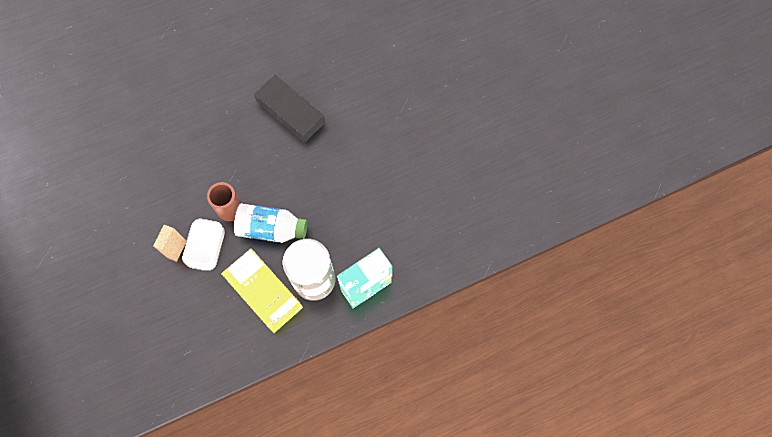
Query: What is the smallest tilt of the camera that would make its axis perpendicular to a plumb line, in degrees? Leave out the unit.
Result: 72
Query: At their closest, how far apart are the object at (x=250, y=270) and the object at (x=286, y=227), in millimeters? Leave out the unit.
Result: 22
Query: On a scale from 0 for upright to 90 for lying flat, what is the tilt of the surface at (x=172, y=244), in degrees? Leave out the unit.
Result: 0
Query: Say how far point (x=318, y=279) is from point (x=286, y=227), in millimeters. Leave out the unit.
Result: 136
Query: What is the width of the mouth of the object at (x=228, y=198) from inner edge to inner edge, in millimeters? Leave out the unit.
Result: 35
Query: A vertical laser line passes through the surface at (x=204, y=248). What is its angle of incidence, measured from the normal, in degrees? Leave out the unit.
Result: 0
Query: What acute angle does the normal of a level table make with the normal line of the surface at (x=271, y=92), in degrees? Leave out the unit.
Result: 0
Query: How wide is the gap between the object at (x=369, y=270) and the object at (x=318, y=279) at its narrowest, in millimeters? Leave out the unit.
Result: 13
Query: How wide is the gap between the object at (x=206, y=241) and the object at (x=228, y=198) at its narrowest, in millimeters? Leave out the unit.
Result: 10
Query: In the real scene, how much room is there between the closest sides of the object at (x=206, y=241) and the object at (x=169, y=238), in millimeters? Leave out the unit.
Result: 5
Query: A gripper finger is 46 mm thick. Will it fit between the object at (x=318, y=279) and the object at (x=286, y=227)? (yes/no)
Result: No.
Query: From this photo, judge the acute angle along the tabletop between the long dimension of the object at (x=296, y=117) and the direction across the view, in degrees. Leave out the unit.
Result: 42
